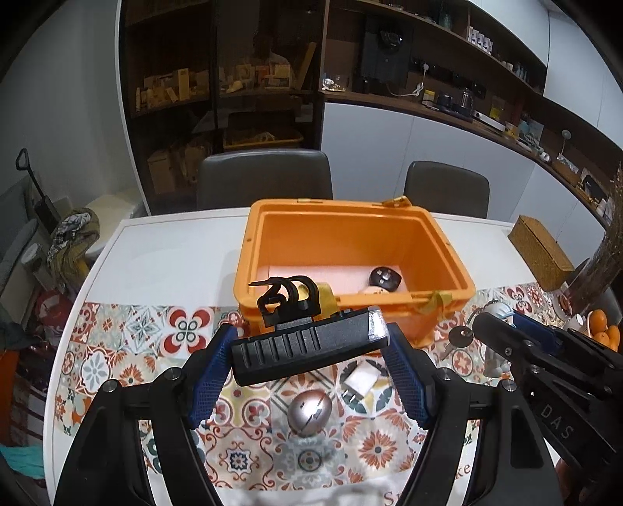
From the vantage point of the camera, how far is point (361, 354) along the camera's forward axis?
9.9cm

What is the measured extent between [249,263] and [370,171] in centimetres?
88.1

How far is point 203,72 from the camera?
27.46 inches

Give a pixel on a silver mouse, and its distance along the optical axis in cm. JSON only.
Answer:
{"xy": [309, 413], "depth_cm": 25.3}

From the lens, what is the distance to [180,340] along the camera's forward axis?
1.097 feet

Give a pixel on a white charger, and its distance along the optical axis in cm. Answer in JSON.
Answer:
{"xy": [362, 383], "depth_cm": 29.0}

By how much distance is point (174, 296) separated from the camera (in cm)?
39.1

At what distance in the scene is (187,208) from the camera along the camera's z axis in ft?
3.618

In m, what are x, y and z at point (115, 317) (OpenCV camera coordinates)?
(-0.371, 0.100, 0.341)

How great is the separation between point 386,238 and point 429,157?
83.1 cm

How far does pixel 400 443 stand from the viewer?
24.4cm

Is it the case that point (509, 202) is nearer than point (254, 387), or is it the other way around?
point (254, 387)

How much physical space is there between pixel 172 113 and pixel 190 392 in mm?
1455

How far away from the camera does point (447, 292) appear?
0.776ft

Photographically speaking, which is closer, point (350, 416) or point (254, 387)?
point (350, 416)

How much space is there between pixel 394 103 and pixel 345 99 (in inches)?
8.88

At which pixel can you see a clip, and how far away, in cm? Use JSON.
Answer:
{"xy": [307, 344], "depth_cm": 9.6}

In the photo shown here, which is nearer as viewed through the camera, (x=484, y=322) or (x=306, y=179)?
(x=484, y=322)

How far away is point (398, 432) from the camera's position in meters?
0.256

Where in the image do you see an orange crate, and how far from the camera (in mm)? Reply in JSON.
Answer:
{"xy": [448, 257], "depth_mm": 304}

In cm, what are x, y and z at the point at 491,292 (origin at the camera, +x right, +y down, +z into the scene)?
(42.9, 6.6, 44.0)
